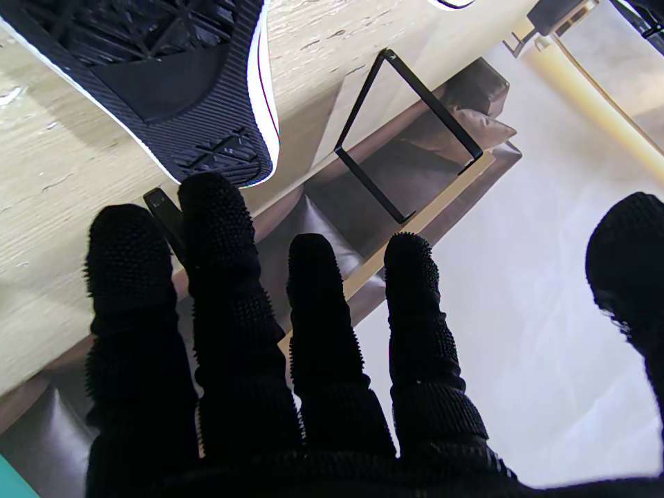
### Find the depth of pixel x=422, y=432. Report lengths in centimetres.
around 10.2 cm

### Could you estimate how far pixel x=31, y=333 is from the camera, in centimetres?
around 33.3 cm

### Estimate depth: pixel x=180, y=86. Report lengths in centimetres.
around 13.8 cm

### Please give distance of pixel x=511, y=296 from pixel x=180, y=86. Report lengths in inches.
around 22.9 in

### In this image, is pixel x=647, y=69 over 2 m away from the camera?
no

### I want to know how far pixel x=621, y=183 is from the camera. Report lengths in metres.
around 0.769 m

